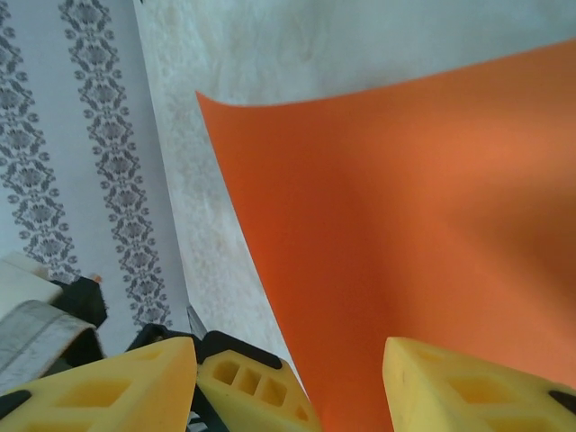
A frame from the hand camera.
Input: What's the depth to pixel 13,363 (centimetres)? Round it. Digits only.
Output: 9
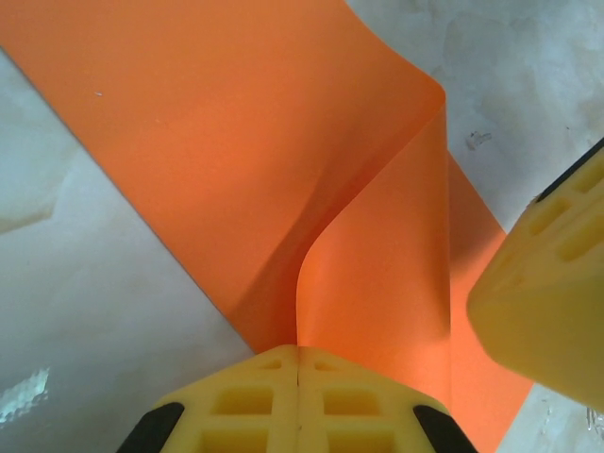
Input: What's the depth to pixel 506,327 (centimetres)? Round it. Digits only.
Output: 8
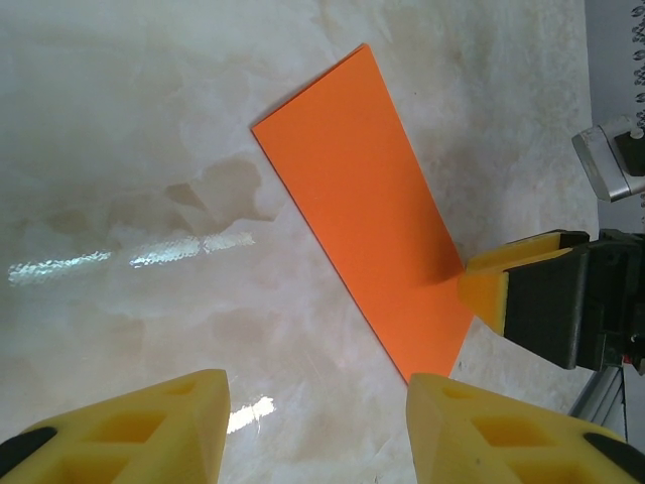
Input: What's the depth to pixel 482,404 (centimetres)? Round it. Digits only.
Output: 7
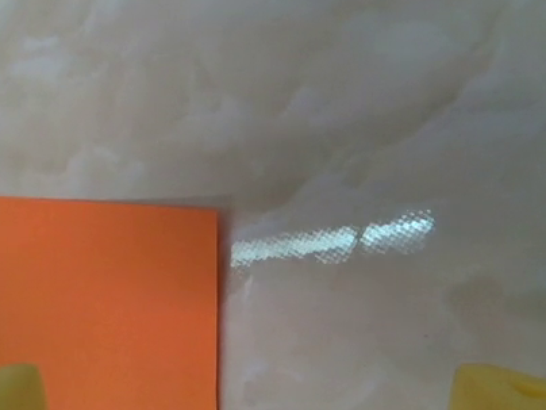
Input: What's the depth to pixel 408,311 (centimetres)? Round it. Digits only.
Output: 12
